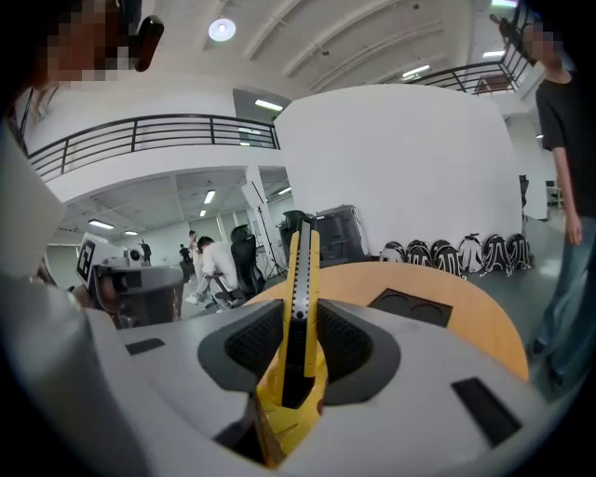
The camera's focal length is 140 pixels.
<question>If I'm looking through this camera, how far away is the surface at 237,273? (in centimeters)</question>
<answer>148 cm</answer>
<question>Depth reading at the surface at 299,202? (in centimeters)</question>
<answer>325 cm</answer>
<question>The surface at 264,229 — depth? (in centimeters)</question>
<answer>257 cm</answer>
<question>What is the true 3D distance from the surface at 358,171 to the surface at 332,192? (in centimeters)</question>
<answer>61 cm</answer>
<question>Is it the case that the surface at 328,279 lies farther from the camera than the surface at 358,171? Answer yes or no.</question>
<answer>No</answer>
<question>Distance from the surface at 237,273 to the surface at 299,202? (in centimeters)</question>
<answer>224 cm</answer>
